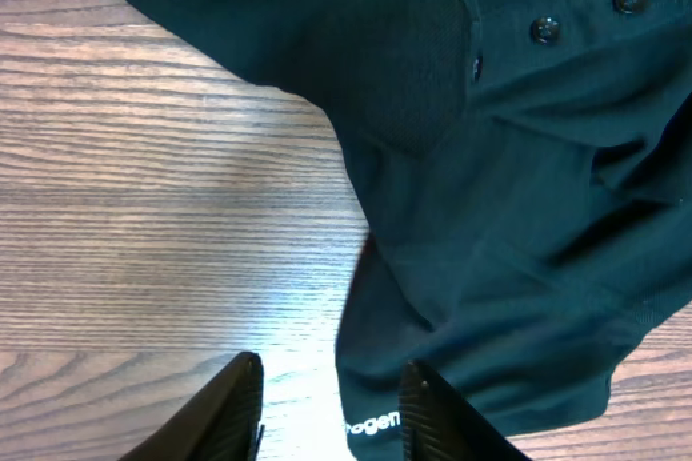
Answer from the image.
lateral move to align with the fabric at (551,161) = Right 10.0 cm.
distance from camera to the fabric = 19.7 cm.
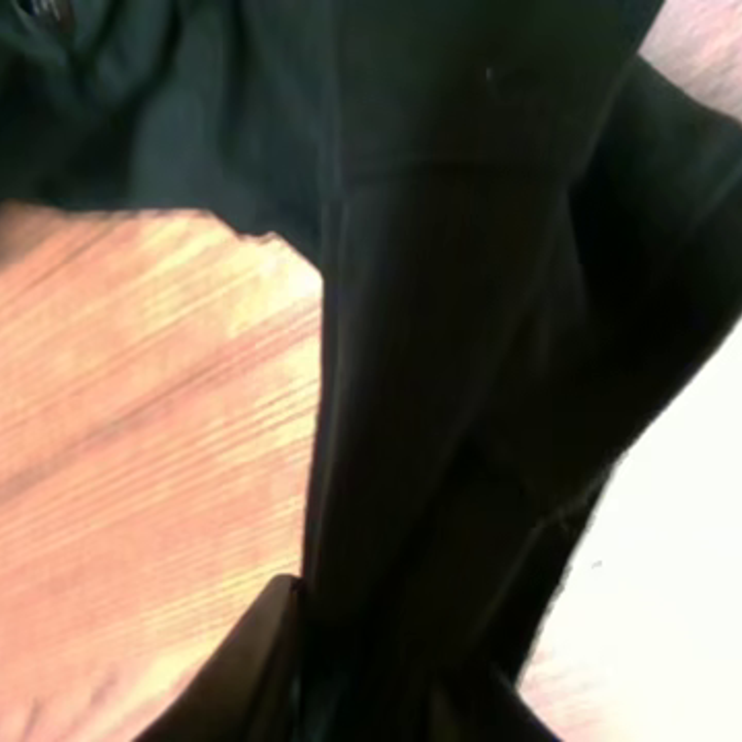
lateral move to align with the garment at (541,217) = Right 4.2 cm.
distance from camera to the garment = 14.9 cm.
